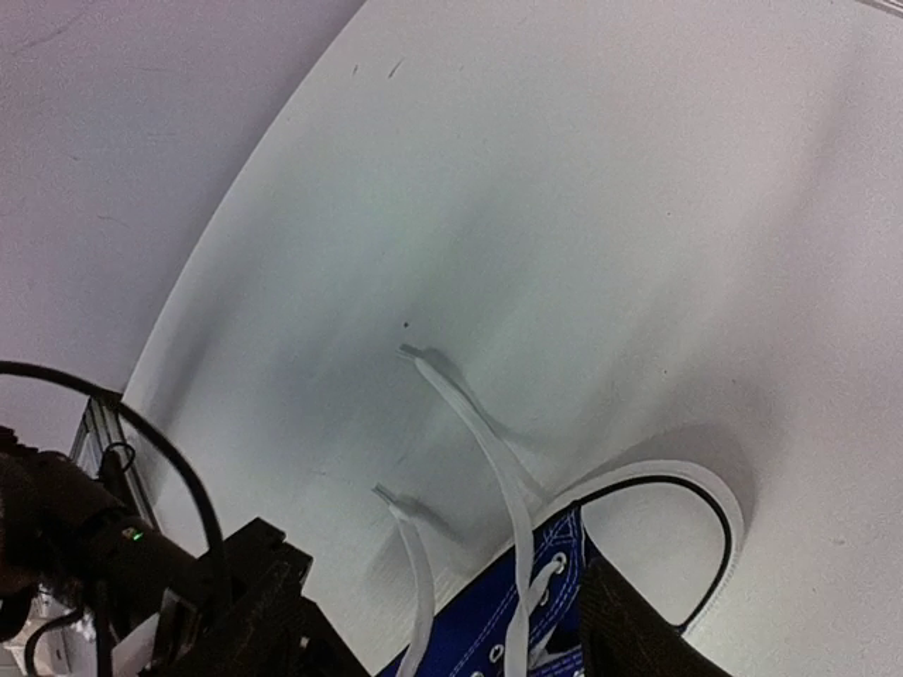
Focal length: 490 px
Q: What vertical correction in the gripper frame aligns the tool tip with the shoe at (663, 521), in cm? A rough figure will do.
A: down 5 cm
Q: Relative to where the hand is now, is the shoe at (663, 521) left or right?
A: right
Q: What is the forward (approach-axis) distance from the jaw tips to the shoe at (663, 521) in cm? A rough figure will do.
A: 6 cm
